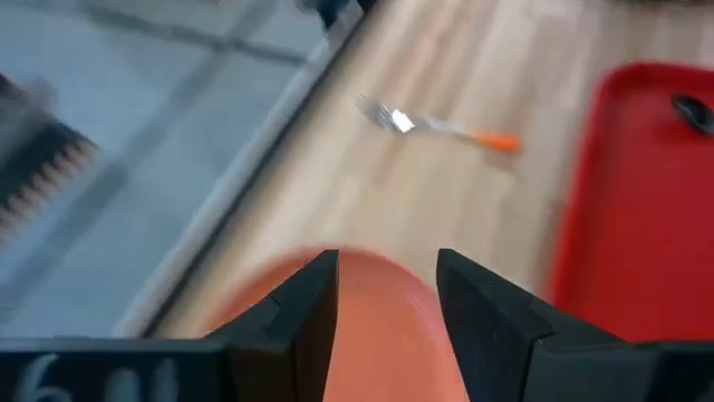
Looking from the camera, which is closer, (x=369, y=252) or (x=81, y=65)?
(x=369, y=252)

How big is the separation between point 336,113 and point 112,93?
2106 millimetres

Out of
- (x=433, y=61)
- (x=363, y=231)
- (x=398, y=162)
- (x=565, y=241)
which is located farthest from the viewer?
(x=433, y=61)

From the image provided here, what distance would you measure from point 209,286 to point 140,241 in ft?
4.42

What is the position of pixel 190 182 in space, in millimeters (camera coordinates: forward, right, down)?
(1620, -762, -97)

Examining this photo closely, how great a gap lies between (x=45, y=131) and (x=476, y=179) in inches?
93.90

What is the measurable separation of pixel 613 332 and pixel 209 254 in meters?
0.41

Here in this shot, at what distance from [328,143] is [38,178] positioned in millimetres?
2038

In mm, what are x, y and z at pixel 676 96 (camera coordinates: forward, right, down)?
(396, 352, -119)

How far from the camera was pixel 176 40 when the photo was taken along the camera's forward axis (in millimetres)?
2161

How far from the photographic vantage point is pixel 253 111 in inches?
69.85

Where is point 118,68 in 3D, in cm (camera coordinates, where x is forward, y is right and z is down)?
(211.6, -142.4, -80.1)

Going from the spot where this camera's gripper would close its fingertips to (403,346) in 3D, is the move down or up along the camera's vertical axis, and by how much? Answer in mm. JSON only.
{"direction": "down", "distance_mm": 114}

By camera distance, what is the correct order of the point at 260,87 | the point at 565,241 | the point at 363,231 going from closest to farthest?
the point at 565,241 → the point at 363,231 → the point at 260,87

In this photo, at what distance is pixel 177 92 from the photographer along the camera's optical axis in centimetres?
193.2

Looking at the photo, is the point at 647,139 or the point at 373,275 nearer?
the point at 373,275

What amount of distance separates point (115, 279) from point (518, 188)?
1.59 metres

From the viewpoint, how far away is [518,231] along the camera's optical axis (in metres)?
0.38

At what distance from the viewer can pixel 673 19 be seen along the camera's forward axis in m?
0.49

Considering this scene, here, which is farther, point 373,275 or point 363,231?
point 363,231

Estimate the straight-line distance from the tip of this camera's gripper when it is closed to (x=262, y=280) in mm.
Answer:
279

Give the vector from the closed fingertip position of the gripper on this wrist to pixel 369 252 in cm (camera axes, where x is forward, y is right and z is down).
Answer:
(24.3, 0.0, 2.8)

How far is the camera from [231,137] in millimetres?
1714

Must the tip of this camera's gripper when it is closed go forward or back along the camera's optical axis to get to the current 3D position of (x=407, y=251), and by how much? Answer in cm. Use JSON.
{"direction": "forward", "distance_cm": 27.3}

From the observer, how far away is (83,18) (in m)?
2.44

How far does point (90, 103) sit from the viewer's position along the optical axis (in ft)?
6.56

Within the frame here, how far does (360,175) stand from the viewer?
437 millimetres
